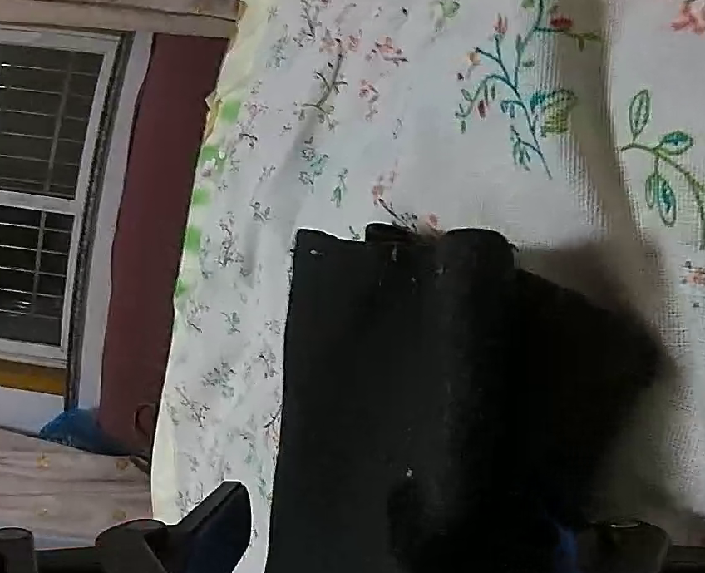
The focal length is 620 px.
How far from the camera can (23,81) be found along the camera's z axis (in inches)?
79.25

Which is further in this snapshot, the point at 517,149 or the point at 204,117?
the point at 204,117

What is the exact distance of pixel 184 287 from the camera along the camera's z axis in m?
0.78

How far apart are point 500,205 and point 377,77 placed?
0.16 metres

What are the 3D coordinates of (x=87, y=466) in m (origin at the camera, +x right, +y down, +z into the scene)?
(-0.989, 0.640, 2.060)

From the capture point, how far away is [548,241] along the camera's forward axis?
13.9 cm

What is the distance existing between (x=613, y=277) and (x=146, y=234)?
2107 mm

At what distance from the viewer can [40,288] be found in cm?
222.8

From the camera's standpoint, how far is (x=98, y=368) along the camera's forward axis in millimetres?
2195

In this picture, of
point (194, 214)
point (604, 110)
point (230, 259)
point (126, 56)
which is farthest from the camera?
point (126, 56)

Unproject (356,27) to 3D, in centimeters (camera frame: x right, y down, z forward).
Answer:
(0.0, -15.7, 35.0)

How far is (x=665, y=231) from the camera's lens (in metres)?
0.10

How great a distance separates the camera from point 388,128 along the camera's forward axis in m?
0.26

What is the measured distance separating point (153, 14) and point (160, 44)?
11.3 cm

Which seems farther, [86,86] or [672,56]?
[86,86]

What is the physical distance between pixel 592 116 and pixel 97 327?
2290 millimetres

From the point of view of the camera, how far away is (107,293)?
215.9cm

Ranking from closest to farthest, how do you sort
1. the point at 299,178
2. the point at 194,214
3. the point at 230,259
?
the point at 299,178
the point at 230,259
the point at 194,214

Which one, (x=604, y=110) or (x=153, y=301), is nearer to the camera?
(x=604, y=110)

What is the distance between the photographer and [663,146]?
0.352 feet

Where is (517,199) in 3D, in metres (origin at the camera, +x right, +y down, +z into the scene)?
(0.041, -0.022, 0.150)

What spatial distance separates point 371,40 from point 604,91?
0.21 m

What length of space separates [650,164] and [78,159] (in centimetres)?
235.7
